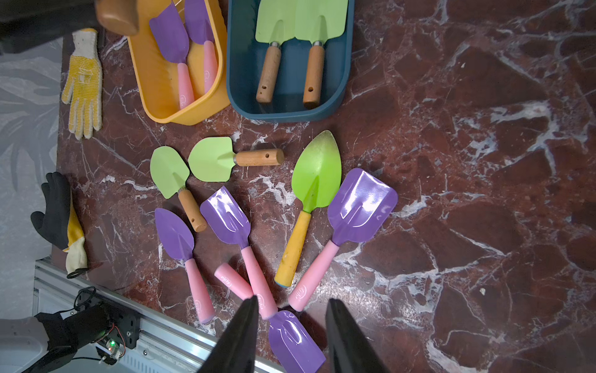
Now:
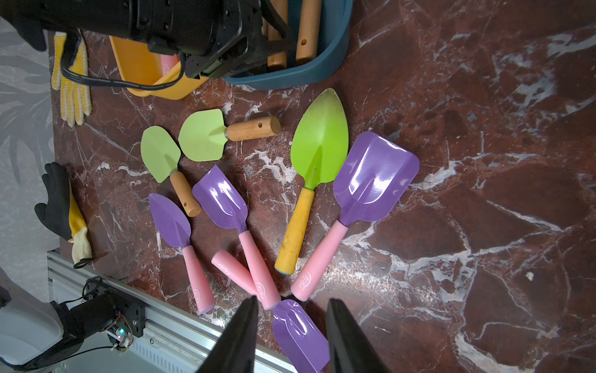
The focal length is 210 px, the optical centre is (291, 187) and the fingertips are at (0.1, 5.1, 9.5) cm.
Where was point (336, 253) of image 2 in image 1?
[328, 268]
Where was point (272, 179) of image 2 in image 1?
[273, 201]
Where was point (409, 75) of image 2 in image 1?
[391, 125]
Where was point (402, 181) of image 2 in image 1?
[383, 208]
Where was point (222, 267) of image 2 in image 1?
[224, 280]
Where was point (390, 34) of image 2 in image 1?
[376, 92]
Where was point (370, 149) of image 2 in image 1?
[359, 182]
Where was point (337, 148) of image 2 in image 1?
[332, 179]
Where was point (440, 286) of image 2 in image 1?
[415, 299]
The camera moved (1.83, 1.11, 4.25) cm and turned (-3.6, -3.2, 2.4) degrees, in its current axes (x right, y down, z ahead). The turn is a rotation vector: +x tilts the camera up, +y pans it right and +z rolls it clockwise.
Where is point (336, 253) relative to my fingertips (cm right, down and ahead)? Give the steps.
Same point in image 1: (328, 268)
Lens distortion: small
Without the rotation = (328, 268) rotated by (3.6, 3.2, -2.4) degrees = (342, 252)
Shift in x = 342 - 336 = 6 px, too small to triangulate
Estimated depth: about 26.8 cm
Right of the camera: about 5.8 cm
Down from the camera: about 7.8 cm
From the fingertips = (right, down, depth) - fingertips = (5.8, 7.8, 26.8) - (0.1, 5.1, 9.5) = (5.7, 2.7, 17.3) cm
Between the fingers? no
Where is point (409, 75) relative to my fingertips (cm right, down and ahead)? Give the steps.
Same point in image 1: (391, 125)
Lens distortion: small, but non-square pixels can throw off triangulation
Estimated depth: about 22.4 cm
Right of the camera: about 12.7 cm
Down from the camera: about -11.2 cm
From the fingertips = (right, down, depth) - fingertips = (12.7, -11.2, 22.4) - (0.1, 5.1, 9.5) = (12.6, -16.3, 12.9) cm
Between the fingers? no
